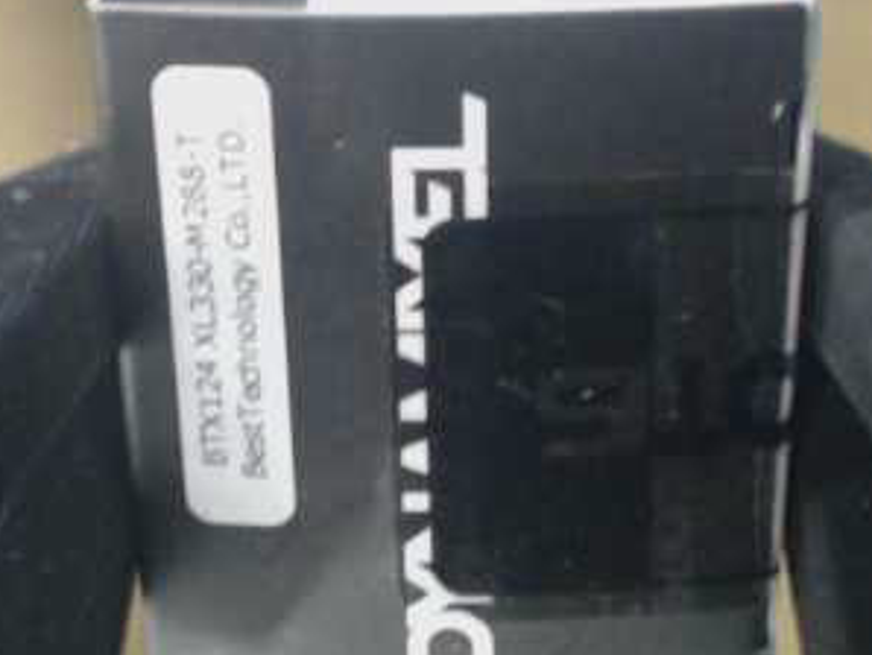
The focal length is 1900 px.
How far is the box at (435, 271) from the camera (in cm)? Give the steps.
Physical size ~ 4.5 cm
Edge pixels: (121, 271), (797, 271)
Size in the image = 797 - 121 = 676 px
Distance from the camera = focal length * physical size / size in the image = 1900 * 4.5 / 676 = 12.6 cm
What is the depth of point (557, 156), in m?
0.121
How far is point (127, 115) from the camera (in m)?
0.122
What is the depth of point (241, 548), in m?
0.135
